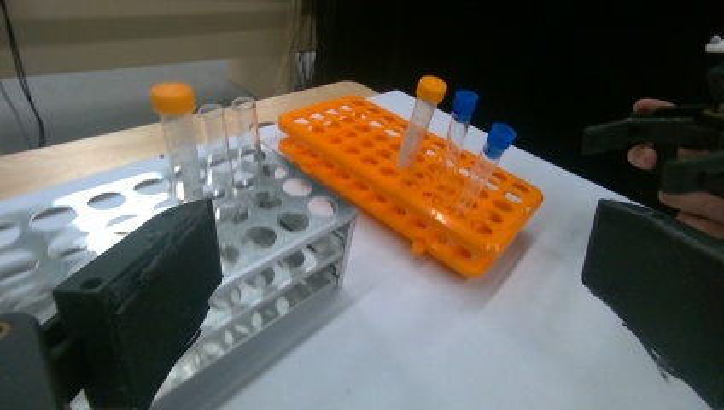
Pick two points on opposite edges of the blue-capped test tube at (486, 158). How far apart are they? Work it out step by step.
True size ~ 6.8 cm
Edges: (456, 209), (506, 127)
Size in pixels = sqrt((506 - 456)**2 + (209 - 127)**2) = 96 px
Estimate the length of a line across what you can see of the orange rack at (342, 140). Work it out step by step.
True size ~ 23.6 cm
Edges: (281, 120), (512, 238)
Size in pixels = sqrt((512 - 281)**2 + (238 - 120)**2) = 259 px
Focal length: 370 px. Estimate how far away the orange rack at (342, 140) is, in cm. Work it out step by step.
Depth = focal length * true size / size in pixels = 370 * 23.6 / 259 = 33.7 cm
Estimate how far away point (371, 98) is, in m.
0.575
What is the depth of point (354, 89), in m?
0.644
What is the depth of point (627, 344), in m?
0.280
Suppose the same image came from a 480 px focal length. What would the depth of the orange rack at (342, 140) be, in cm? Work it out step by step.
Depth = focal length * true size / size in pixels = 480 * 23.6 / 259 = 43.7 cm
